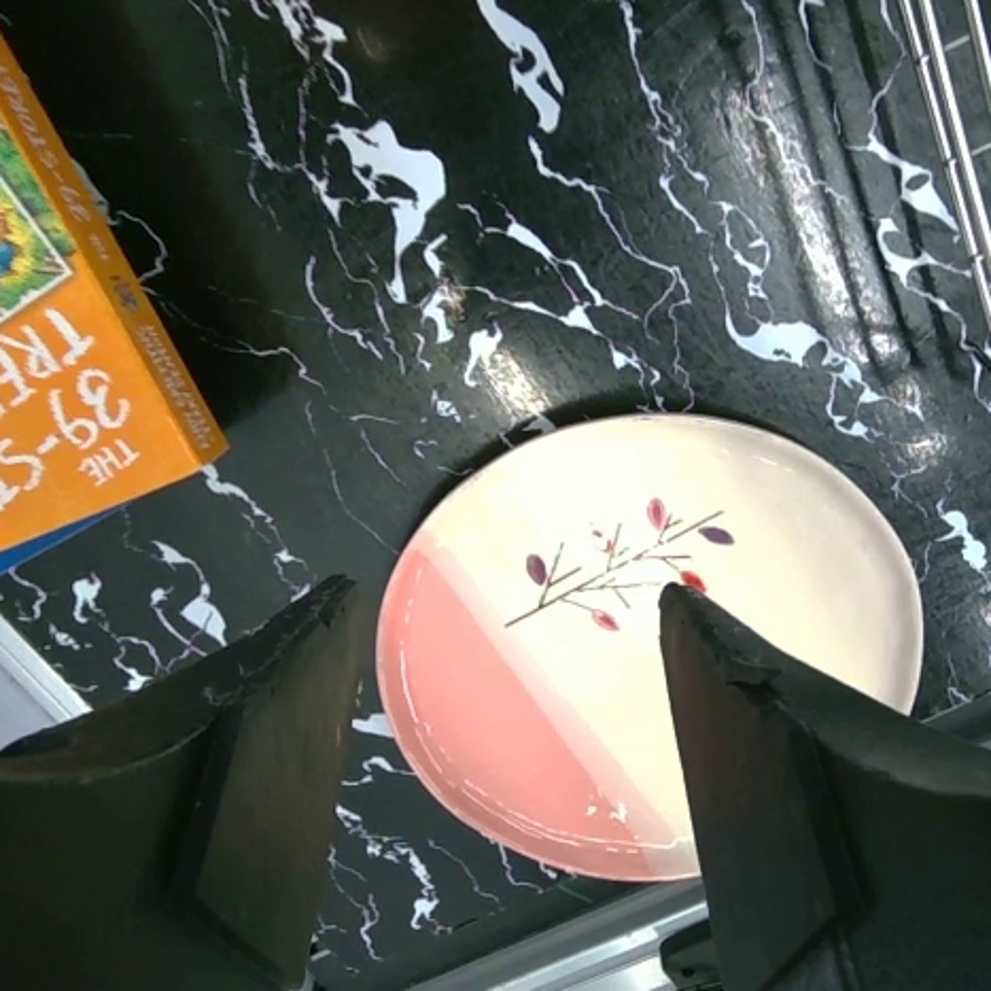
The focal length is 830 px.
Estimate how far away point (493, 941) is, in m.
0.407
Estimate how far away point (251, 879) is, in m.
0.088
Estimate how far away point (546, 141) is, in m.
0.262
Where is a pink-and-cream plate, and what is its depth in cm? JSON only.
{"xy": [518, 667], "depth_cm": 32.7}
